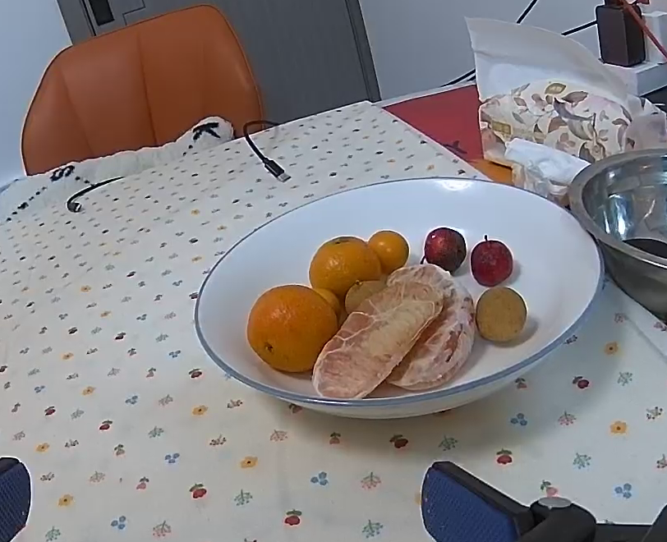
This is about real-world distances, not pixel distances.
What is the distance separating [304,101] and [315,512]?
6.039 feet

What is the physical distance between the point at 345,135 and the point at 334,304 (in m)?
0.351

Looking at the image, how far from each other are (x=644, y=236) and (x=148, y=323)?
0.313 metres

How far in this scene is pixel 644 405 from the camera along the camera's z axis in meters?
0.239

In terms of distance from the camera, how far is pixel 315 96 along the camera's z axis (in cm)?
195.3

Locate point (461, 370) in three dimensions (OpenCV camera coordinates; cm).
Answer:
(6.0, 4.5, 27.8)

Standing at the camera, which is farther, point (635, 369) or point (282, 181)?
point (282, 181)

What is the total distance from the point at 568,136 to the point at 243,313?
26.7cm

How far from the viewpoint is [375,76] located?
6.490ft

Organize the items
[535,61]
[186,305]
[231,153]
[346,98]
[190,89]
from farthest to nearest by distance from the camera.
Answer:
[346,98] → [190,89] → [231,153] → [535,61] → [186,305]

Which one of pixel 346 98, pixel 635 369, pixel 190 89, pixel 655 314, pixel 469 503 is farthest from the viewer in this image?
pixel 346 98

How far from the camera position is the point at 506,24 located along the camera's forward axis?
0.420 meters

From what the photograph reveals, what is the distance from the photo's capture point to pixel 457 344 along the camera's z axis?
0.887 feet

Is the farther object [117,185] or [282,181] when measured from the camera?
[117,185]

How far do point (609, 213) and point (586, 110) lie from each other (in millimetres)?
110

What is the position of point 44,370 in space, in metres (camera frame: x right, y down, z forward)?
(-0.181, 0.062, 0.353)

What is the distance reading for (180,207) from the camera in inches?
21.71

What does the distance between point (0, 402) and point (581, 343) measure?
0.333 metres

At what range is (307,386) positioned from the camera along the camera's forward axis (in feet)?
0.933

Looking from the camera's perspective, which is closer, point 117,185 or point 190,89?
point 117,185

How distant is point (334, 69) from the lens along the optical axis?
193.7 centimetres

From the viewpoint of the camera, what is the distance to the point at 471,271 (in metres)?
0.335

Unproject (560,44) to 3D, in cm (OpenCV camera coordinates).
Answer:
(16.8, -16.2, 40.1)
